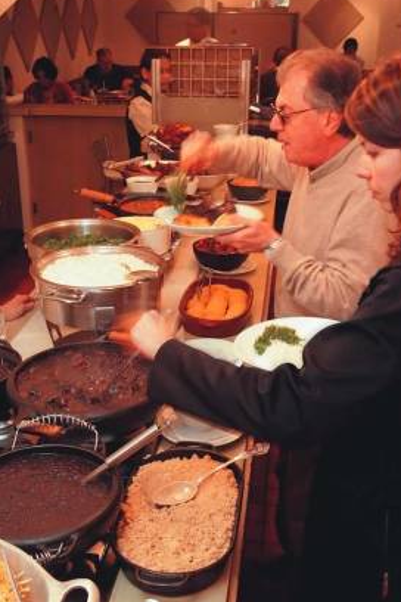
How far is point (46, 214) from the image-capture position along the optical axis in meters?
7.73

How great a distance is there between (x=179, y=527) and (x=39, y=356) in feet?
1.92

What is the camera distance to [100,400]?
61.0 inches

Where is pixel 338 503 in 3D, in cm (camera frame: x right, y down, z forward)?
(29, 43, 153)

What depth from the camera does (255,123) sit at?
5335 mm

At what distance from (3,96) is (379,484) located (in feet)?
20.7

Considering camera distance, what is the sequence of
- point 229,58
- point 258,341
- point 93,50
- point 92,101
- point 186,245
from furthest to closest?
point 93,50
point 92,101
point 229,58
point 186,245
point 258,341

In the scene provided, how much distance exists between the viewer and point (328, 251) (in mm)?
2244

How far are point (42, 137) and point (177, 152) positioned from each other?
11.4ft

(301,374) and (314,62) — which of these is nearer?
(301,374)

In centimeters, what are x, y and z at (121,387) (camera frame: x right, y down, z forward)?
(-18, 19, 160)

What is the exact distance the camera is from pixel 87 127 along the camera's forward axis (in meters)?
7.52

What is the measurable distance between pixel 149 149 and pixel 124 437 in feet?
10.8

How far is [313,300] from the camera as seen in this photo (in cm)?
212

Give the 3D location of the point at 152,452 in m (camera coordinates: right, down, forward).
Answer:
(-0.11, 0.36, 1.67)

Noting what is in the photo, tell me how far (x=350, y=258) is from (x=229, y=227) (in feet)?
1.29

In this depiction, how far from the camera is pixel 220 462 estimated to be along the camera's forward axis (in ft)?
5.12

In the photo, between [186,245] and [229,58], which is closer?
[186,245]

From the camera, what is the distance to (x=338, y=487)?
152 cm

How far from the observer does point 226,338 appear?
2.25 m

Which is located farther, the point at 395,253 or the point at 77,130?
the point at 77,130

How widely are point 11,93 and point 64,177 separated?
146 centimetres

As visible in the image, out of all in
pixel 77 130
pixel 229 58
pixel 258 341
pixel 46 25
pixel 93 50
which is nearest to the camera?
pixel 258 341
